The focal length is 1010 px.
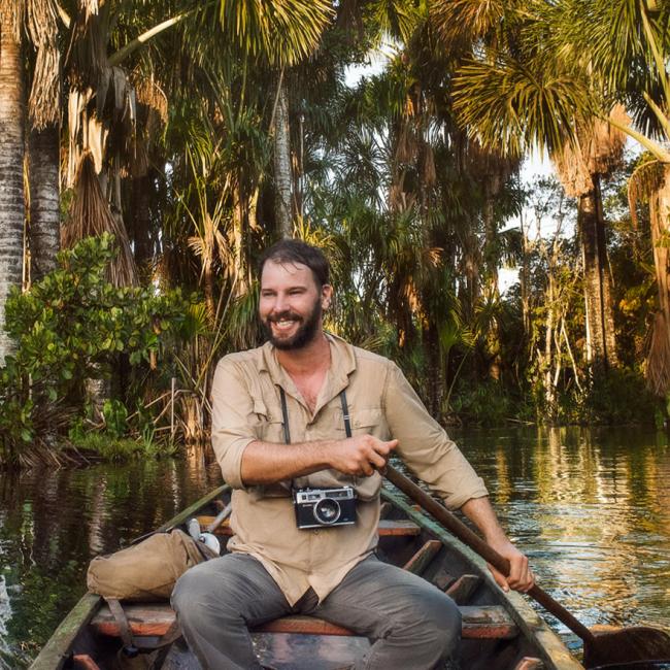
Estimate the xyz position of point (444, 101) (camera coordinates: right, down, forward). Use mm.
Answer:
(2655, -5648, 24344)

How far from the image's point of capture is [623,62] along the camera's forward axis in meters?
14.5

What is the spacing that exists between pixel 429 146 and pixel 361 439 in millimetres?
22484

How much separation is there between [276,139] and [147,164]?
7.83 feet

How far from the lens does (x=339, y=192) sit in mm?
29906

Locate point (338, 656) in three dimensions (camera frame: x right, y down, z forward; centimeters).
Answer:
(1, 118, 370)

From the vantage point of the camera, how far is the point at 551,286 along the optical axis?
27.7 meters

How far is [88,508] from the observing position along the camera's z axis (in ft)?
30.5

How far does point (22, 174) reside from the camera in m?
11.5

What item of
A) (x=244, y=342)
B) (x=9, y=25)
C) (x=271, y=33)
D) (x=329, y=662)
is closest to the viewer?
(x=329, y=662)

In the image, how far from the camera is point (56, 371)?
35.3 ft

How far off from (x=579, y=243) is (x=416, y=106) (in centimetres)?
790

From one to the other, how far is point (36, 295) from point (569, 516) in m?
5.84

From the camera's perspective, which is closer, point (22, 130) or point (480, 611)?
point (480, 611)

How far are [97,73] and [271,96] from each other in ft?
25.6

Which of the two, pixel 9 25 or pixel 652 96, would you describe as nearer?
pixel 9 25

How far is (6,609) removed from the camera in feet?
17.9

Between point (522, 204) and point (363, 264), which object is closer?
point (363, 264)

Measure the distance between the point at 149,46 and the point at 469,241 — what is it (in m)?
13.1

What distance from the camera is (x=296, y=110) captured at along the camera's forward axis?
25.3 m

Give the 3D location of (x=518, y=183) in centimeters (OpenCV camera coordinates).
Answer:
(544, -446, 2973)

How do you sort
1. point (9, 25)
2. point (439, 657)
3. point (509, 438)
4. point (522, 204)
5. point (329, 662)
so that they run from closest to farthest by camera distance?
point (439, 657) → point (329, 662) → point (9, 25) → point (509, 438) → point (522, 204)

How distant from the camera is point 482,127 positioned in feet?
55.8
